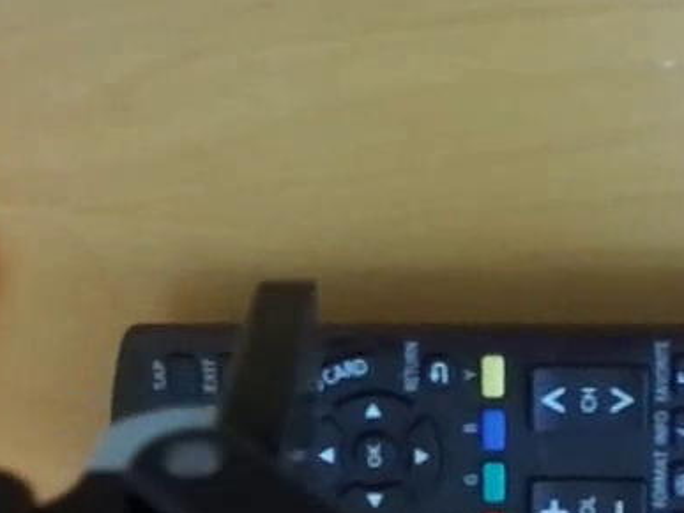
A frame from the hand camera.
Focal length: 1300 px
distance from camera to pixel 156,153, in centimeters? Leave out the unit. 27.7
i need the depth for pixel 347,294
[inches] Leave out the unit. 11.0
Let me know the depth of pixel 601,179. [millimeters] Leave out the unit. 268
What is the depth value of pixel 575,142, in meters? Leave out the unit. 0.267
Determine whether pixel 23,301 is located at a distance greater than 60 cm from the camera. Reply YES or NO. NO
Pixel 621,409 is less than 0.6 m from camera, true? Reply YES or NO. YES
